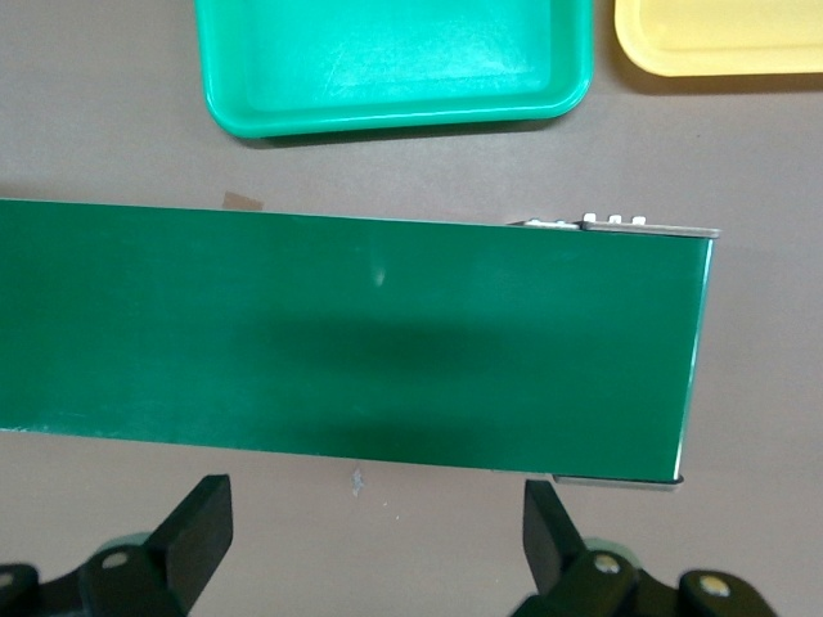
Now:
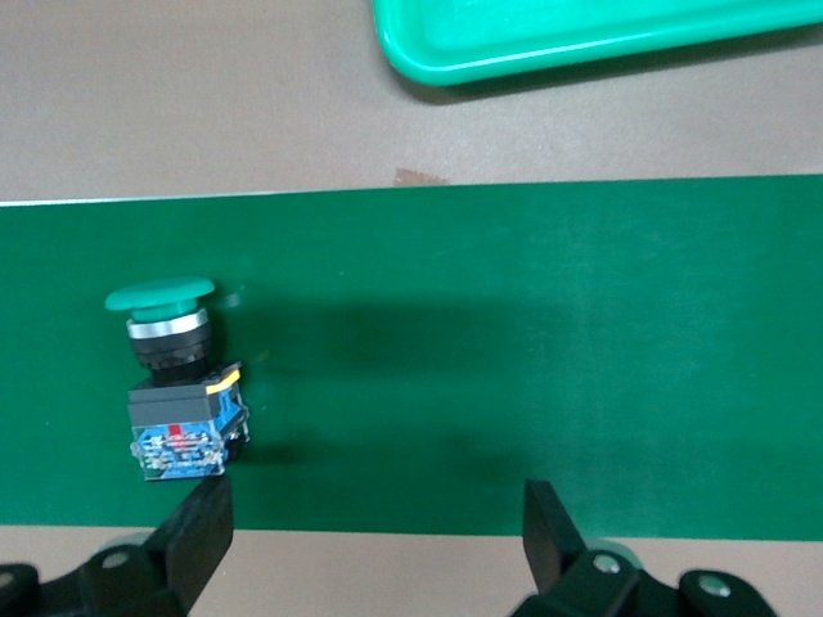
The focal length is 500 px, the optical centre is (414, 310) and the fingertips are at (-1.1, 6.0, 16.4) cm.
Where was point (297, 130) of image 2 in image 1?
[155, 158]
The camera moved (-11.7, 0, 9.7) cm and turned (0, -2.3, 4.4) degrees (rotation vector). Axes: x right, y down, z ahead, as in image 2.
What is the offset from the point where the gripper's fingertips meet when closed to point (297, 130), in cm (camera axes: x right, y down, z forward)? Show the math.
Match in image 1: (155, 158)
Lens distortion: small
Without the rotation = (155, 158) rotated by (0, 2.3, -4.4) degrees = (169, 180)
Disparity in x = 169 - 297 = -128 px
Pixels from centre = 169 - 414 = -245 px
Depth = (focal length * move right - pixels from centre * move ahead) / disparity = (500 * (-11.7) - (-245) * 9.7) / (-128) = (-5850 - (-2376.5)) / (-128) = -3473.5 / (-128) = 27.1 cm
Right of the camera ≈ -6.4 cm
Down from the camera ≈ -9.9 cm
Offset = (right, down, depth) - fingertips = (-6.4, -9.9, 27.1) - (-1.1, 6.0, 16.4) = (-5.3, -15.9, 10.7) cm
Between the fingers? no
